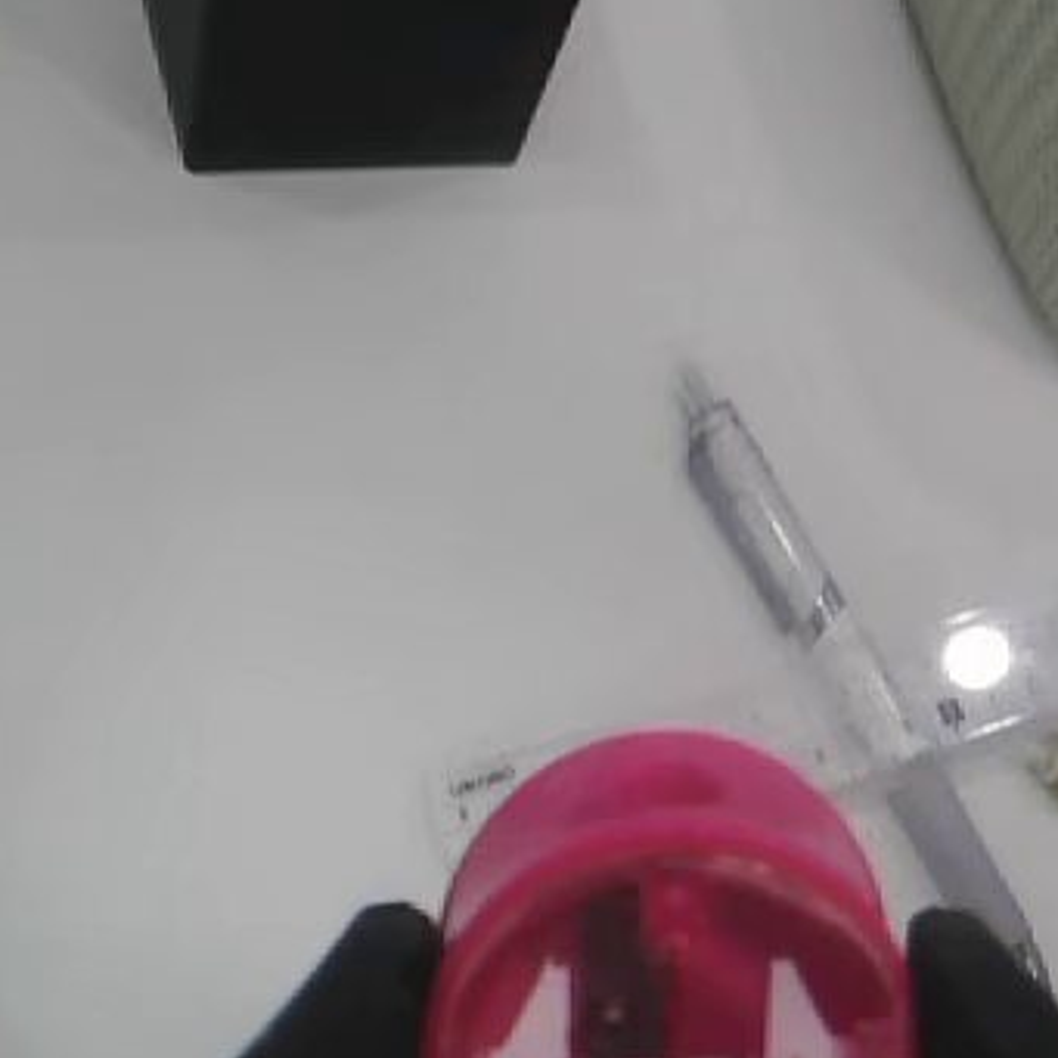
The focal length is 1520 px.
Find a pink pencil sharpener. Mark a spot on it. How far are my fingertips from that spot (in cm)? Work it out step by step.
Where the fingertips would meet: pixel (670, 1020), depth ≈ 12.0 cm
Pink pencil sharpener: pixel (671, 1034), depth ≈ 10.5 cm
Ahead = object depth - fingertip depth = 10.5 - 12.0 = -1.5 cm
Right of the fingertips ≈ 0.0 cm
Down from the fingertips ≈ -0.3 cm
Straight-line distance = sqrt(ahead^2 + right^2 + down^2) = sqrt((-1.5)^2 + 0.0^2 + (-0.3)^2) = 1.5 cm
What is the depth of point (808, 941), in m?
0.104
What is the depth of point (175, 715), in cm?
26.2
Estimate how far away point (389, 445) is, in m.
0.296
